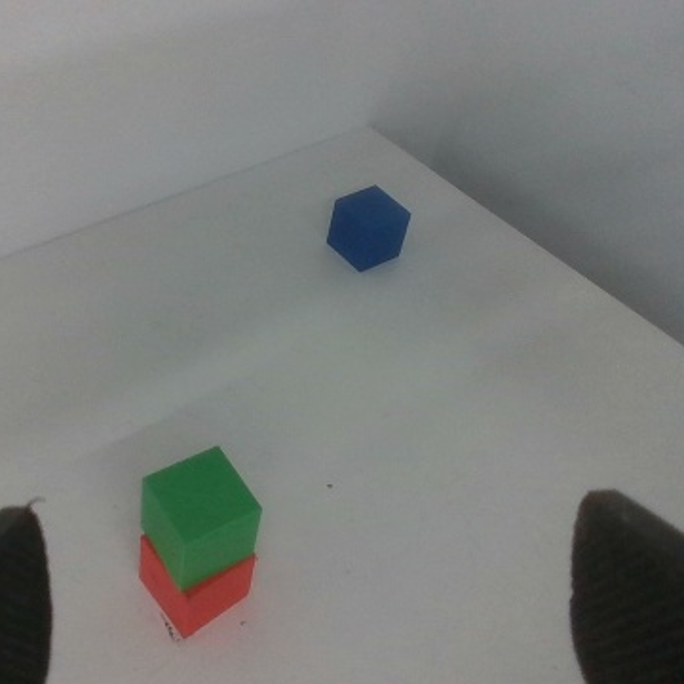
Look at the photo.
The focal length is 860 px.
1. If a sheet were pulled sideways across the picture so it covered the green cube at pixel 198,502 before the blue cube at pixel 367,230, which side would it come from, left or right?
left
2. Once the picture is rotated 180 degrees, which would have the larger top-origin y pixel value, the blue cube at pixel 367,230 or the green cube at pixel 198,502?
the blue cube
3. If the camera image is displayed rotated a half-turn, which side, left or right, would the blue cube at pixel 367,230 be on relative to the green cube at pixel 198,502?
left
4. A laser rangefinder at the camera fires one pulse that strikes both the blue cube at pixel 367,230 and the green cube at pixel 198,502. Does the reflection off the blue cube at pixel 367,230 come back later?
yes
5. If two balls were rolled at equal speed straight from the camera, one to the green cube at pixel 198,502 and one to the blue cube at pixel 367,230, which object would be hit later, the blue cube at pixel 367,230 or the green cube at pixel 198,502?
the blue cube
